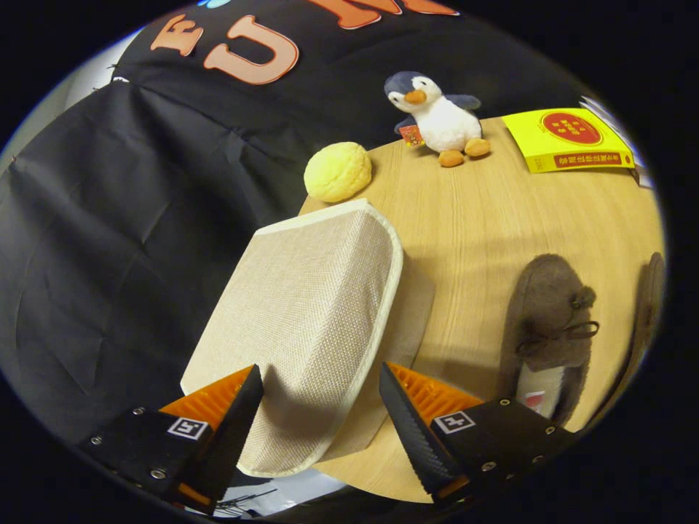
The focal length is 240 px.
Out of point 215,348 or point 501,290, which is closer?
point 215,348

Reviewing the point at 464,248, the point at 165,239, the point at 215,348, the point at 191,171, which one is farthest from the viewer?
the point at 191,171

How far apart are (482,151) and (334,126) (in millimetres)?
546

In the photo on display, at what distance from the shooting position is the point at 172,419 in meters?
0.05

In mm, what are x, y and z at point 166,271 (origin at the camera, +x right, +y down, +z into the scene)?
(-571, 27, 592)

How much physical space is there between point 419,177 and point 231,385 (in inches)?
18.40

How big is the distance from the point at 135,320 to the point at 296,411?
2.348 feet

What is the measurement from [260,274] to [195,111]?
3.089 feet

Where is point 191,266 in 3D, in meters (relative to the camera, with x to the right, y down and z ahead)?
(-0.509, 0.010, 0.657)

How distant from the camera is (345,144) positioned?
0.47m

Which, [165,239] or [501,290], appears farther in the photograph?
[165,239]

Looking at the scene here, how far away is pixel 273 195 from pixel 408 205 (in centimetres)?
67.5

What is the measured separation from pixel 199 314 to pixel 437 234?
727 millimetres

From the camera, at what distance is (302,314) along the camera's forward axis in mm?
156

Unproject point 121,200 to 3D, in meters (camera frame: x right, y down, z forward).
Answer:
(-0.724, -0.248, 0.484)

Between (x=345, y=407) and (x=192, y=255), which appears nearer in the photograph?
(x=345, y=407)

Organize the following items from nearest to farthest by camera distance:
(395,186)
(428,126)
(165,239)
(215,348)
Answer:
(215,348)
(428,126)
(395,186)
(165,239)

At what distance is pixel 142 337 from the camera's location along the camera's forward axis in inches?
19.01

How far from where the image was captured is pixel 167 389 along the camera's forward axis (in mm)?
485

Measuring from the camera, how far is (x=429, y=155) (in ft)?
1.44

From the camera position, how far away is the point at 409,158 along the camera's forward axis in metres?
0.48

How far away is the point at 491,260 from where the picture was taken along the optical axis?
0.873ft

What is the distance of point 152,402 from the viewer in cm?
42.5
